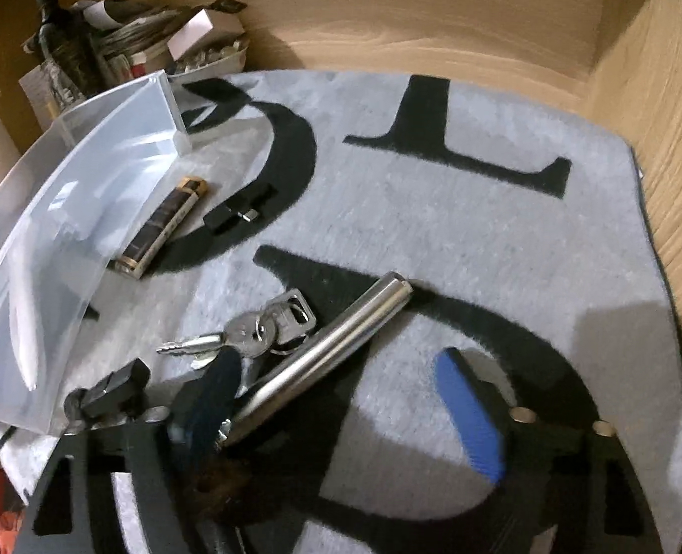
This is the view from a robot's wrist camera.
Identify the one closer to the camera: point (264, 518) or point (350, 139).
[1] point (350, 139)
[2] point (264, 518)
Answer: [2]
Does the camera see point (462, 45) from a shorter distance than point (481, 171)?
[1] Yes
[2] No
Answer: [2]
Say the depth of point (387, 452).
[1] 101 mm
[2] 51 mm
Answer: [1]
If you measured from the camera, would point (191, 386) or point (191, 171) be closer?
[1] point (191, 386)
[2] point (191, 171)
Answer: [1]
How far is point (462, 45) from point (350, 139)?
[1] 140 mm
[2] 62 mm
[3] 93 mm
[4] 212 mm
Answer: [4]
